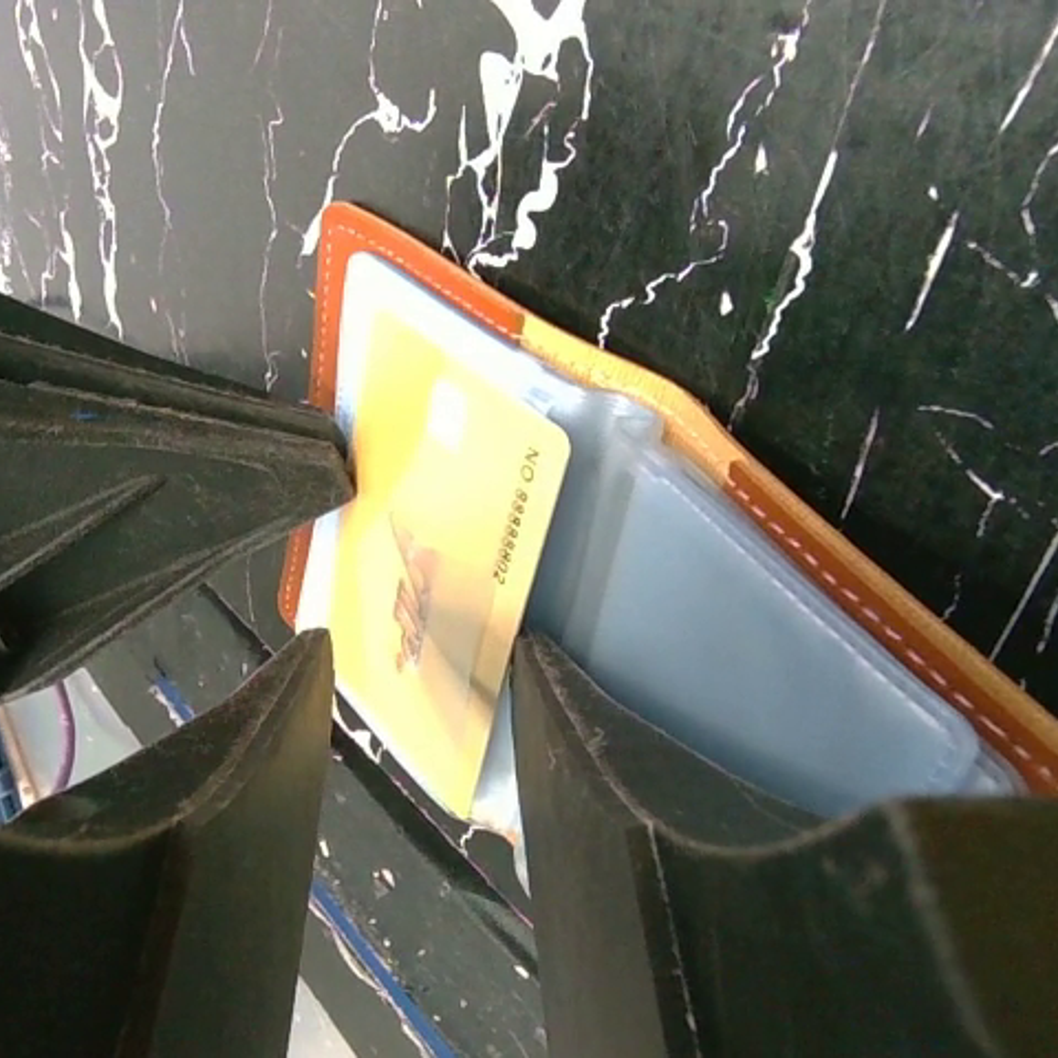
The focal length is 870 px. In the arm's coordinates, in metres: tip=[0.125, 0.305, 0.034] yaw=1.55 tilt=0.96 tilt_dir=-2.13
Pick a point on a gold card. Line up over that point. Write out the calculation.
Gold card: pixel (459, 463)
Where the gripper would land: (458, 636)
Error right in the image ≈ -0.002 m
Error up in the image ≈ 0.032 m
Image right, in the arm's axes = (cos(yaw), sin(yaw)) = (cos(1.55), sin(1.55)) = (0.021, 1.000)
Image up, in the arm's axes = (-sin(yaw), cos(yaw)) = (-1.000, 0.021)
Move = error right · image right + error up · image up = -0.002 · (0.021, 1.000) + 0.032 · (-1.000, 0.021) = (-0.032, -0.001) m
Target = tip + move = (0.125, 0.305) + (-0.032, -0.001) = (0.093, 0.304) m
Distance to move = √((-0.032)² + (-0.001)²) = 0.032 m
Lined up before moving (within 0.02 m)? 0.032 ≥ 0.02, so no
